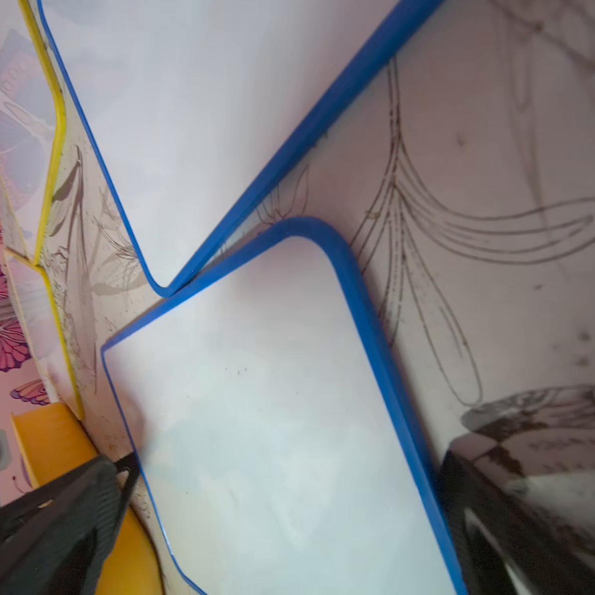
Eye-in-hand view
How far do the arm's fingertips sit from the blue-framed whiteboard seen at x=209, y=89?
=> About 130 mm straight-line.
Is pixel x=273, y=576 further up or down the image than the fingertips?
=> Pixel x=273, y=576 is further down in the image.
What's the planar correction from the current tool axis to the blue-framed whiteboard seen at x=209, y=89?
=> Move the gripper 28 mm left and 95 mm up.
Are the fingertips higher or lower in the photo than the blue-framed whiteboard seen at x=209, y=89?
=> The fingertips are lower in the photo.
